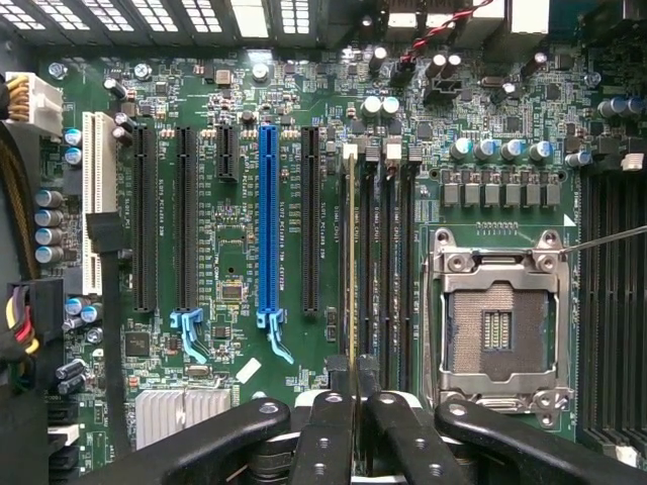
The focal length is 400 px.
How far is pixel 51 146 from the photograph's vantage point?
19.7 centimetres

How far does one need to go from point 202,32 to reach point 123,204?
92mm

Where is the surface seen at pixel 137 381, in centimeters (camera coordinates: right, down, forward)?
(-9.3, 6.8, 20.0)

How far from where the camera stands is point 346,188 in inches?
7.85

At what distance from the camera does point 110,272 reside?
18.5 cm

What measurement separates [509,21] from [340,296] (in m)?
0.15

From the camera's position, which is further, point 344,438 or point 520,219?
point 520,219

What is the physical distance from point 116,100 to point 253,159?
74 mm

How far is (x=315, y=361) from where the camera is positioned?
202 millimetres

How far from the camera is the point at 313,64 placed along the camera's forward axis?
0.658 feet

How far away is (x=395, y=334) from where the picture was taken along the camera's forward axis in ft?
0.66

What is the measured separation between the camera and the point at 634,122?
0.676 ft

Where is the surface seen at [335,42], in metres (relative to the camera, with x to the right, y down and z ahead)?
(0.006, -0.103, 0.200)

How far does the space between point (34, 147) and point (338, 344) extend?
0.589 feet

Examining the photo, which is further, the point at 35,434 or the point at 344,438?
the point at 35,434

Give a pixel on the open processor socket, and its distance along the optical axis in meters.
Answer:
[499, 333], 0.202 meters

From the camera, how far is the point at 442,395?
199 millimetres

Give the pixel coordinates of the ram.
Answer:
[351,262]
